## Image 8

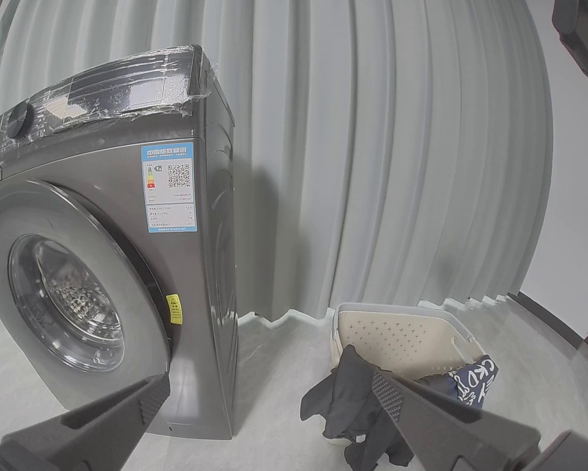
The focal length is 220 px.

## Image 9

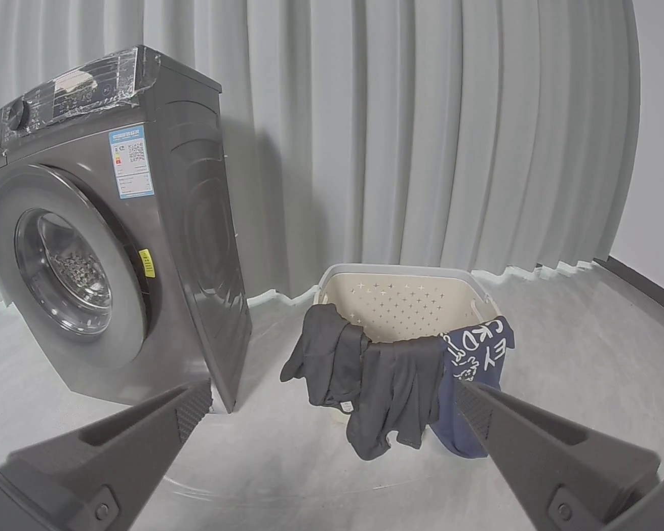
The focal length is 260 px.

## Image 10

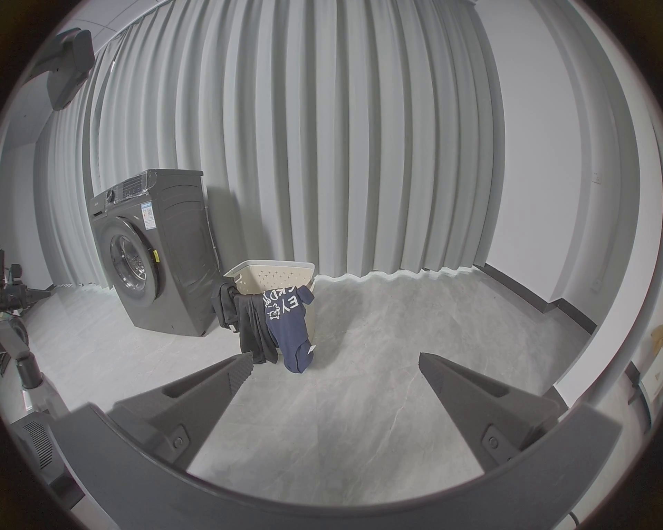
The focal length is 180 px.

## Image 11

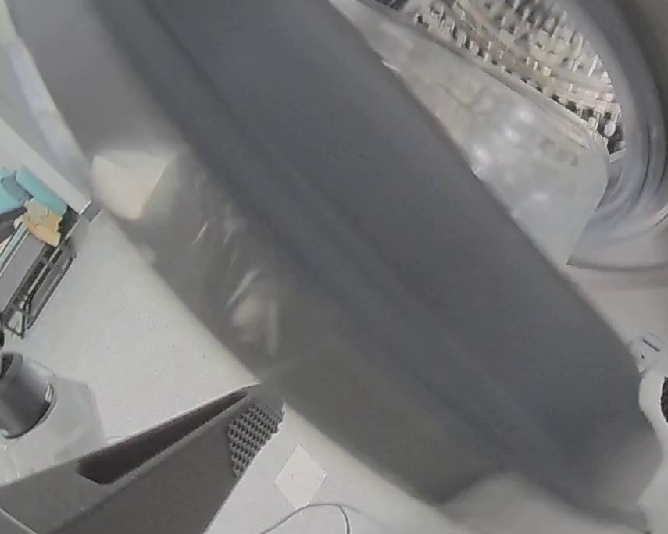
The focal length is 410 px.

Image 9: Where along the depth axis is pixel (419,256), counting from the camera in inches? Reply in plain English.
It's about 45.0 inches away.
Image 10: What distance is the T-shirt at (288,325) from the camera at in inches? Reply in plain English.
22.5 inches, roughly.
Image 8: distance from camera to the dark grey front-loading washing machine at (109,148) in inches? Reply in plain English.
I'd estimate 8.2 inches.
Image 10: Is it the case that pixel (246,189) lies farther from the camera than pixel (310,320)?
Yes.
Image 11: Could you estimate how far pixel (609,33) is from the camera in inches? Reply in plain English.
4.6 inches.
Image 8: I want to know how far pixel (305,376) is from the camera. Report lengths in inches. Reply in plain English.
The camera is 27.4 inches from pixel (305,376).
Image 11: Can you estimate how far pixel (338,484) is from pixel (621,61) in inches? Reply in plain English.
I get 29.2 inches.
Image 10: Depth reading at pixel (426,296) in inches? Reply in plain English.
Roughly 44.3 inches.
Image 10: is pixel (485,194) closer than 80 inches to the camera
Yes.
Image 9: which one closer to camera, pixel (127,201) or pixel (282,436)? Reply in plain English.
Pixel (127,201), I think.
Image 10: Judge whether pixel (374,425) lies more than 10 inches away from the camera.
Yes.
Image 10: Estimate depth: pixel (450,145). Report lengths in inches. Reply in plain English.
It's about 39.1 inches away.
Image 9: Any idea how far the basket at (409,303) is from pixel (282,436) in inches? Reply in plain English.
The distance is about 19.1 inches.
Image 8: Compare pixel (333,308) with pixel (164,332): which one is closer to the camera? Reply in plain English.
The nearer one is pixel (164,332).
